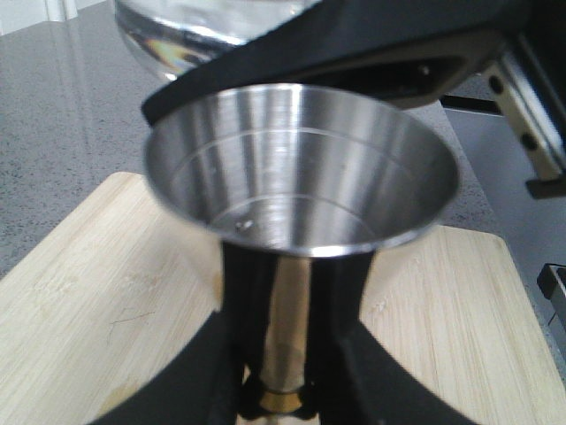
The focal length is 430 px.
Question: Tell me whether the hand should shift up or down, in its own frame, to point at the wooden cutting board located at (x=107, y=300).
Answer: Down.

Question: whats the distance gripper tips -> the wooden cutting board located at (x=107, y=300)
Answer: About 5.4 inches.

